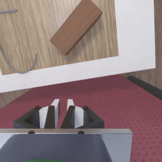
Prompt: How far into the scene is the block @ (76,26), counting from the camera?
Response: 10.2 inches

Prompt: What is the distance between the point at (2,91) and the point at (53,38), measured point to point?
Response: 10.4 inches

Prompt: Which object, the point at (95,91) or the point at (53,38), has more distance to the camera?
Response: The point at (95,91)

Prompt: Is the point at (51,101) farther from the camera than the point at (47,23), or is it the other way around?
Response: The point at (51,101)

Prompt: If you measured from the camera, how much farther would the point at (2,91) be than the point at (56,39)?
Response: 3.6 inches

